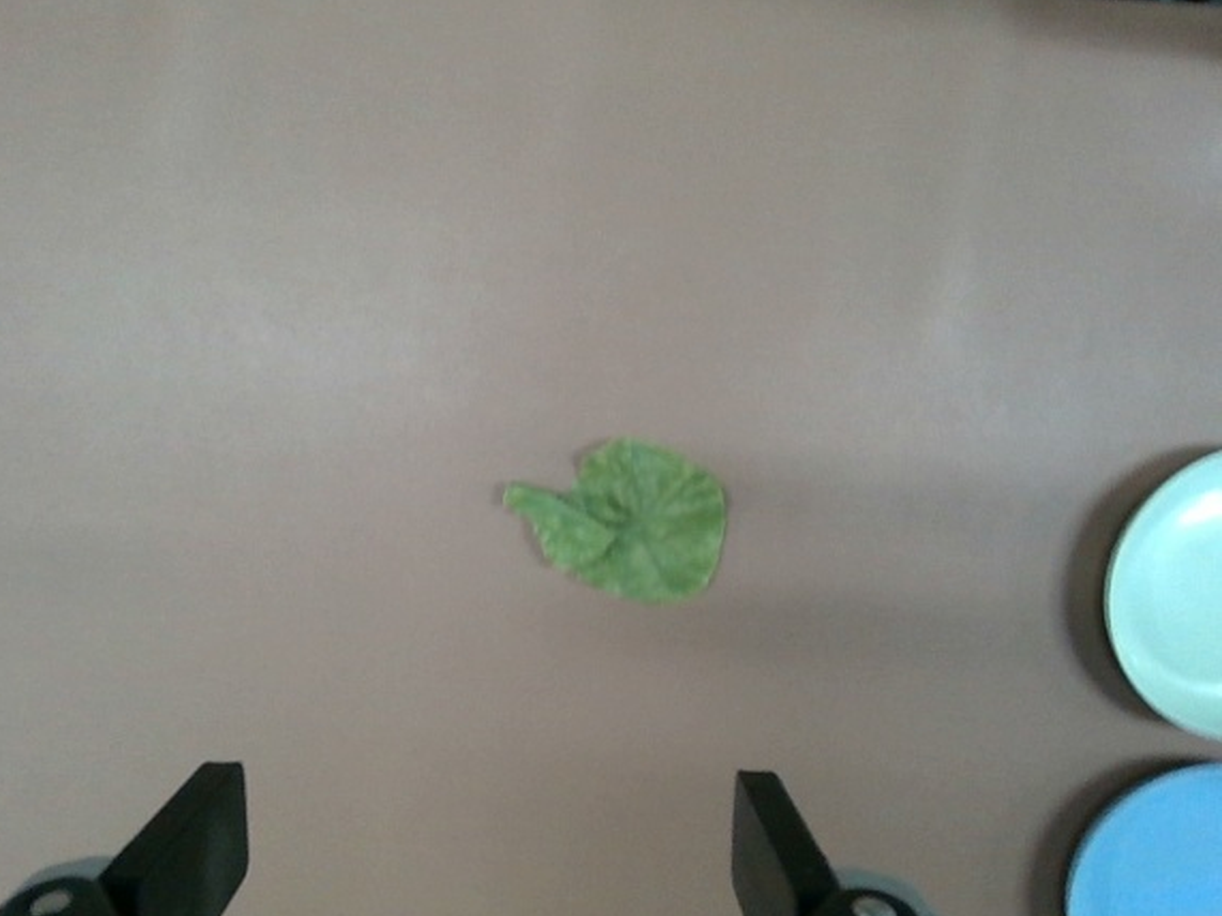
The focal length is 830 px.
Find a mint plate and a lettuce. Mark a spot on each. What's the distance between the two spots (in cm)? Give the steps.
Mint plate: pixel (1180, 596), depth ~ 55.6 cm
Lettuce: pixel (628, 523), depth ~ 55.3 cm
Offset across the image ~ 37.8 cm
Depth offset = 55.6 - 55.3 = 0.3 cm
Distance = sqrt(offset across the image**2 + depth offset**2) = sqrt(37.8**2 + 0.3**2) = 37.8 cm
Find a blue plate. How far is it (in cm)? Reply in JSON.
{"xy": [1163, 897], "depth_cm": 57.8}
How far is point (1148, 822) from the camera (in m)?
0.572
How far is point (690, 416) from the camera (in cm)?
55.1
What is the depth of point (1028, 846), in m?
0.583
